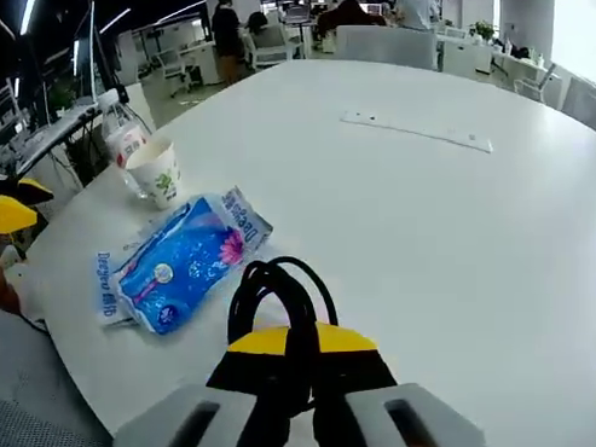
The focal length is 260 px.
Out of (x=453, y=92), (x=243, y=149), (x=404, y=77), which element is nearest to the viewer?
(x=243, y=149)

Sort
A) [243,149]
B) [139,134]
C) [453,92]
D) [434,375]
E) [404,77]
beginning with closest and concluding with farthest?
[434,375] < [139,134] < [243,149] < [453,92] < [404,77]

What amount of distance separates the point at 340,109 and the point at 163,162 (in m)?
0.37

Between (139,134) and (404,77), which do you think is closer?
(139,134)

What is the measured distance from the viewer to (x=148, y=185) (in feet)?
0.93

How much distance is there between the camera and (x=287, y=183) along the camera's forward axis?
1.079 ft

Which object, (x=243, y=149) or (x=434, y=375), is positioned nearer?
(x=434, y=375)

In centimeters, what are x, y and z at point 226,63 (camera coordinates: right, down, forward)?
(-103.4, -231.5, 306.8)

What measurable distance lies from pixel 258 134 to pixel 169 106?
146.01 inches

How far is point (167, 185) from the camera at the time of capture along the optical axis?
0.979 ft

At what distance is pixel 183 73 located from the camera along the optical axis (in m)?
3.62

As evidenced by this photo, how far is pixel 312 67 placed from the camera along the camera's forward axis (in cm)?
82.5

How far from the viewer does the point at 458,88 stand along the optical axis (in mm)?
588

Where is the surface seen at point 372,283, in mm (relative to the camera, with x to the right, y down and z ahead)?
(66, 53, 215)

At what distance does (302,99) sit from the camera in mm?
554

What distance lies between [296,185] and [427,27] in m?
2.73

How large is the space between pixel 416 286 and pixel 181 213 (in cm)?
26.3

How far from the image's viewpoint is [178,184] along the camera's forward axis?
1.035ft

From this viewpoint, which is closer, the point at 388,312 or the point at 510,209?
the point at 388,312

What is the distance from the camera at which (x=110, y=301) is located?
208 millimetres

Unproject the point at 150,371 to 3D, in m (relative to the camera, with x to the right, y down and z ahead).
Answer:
(-0.128, 0.132, 0.169)

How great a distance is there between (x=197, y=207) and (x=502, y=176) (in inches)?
16.55

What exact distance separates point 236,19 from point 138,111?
2209 millimetres
